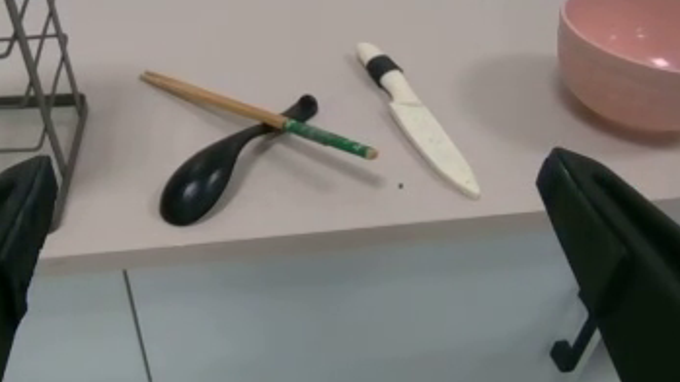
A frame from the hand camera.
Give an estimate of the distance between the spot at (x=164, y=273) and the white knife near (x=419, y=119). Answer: 224 mm
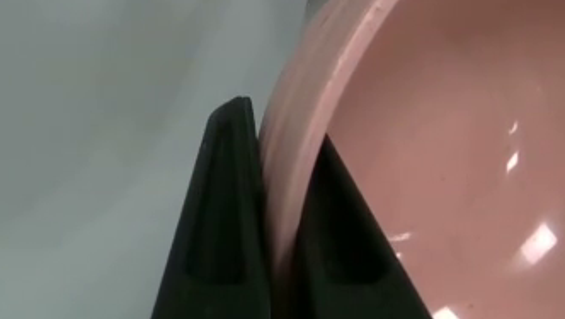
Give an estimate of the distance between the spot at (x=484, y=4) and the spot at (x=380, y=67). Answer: 30 mm
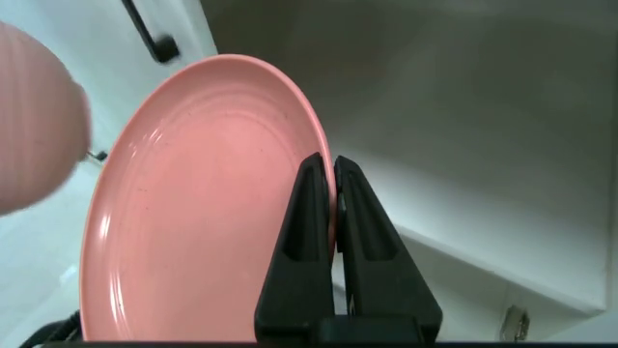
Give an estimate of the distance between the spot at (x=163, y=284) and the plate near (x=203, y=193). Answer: 55 mm
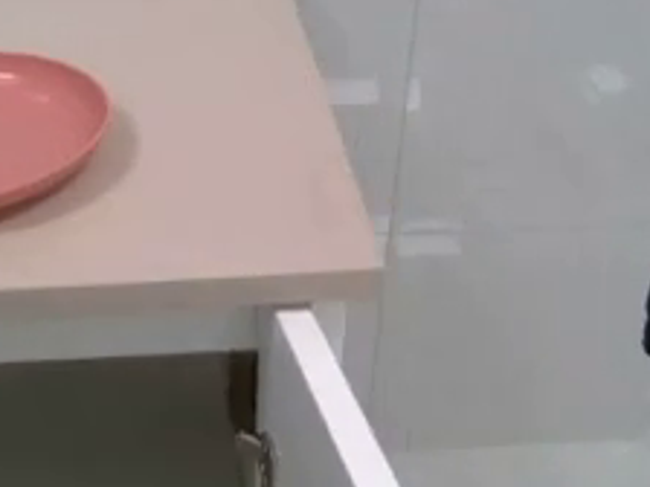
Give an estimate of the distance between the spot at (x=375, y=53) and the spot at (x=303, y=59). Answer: 445 mm
